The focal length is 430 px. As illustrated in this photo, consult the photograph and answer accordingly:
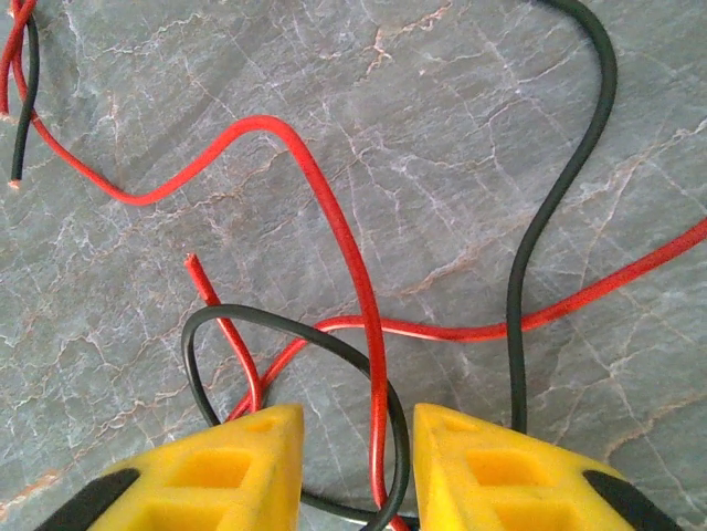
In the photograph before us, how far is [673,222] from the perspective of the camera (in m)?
0.095

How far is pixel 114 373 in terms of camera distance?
155mm

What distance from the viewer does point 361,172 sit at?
4.91 inches

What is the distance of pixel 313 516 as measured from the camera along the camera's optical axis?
0.401ft

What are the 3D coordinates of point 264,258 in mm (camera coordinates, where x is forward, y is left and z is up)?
(135, 29, 1)

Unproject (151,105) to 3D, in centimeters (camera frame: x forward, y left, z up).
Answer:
(15.9, 7.6, 5.8)

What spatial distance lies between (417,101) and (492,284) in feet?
0.179

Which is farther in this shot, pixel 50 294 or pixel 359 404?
pixel 50 294

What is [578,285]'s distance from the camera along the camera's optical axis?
10.1 centimetres

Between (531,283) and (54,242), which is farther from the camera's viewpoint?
(54,242)

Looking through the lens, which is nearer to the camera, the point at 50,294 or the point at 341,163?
the point at 341,163

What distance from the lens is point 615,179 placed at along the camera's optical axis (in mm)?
100

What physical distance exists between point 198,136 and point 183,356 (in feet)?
0.244

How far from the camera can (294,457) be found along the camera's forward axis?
81 millimetres

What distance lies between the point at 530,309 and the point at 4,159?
22.4cm

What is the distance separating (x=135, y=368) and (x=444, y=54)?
14.3cm

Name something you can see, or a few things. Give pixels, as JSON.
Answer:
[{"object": "cables", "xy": [344, 245]}]

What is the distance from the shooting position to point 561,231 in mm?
104
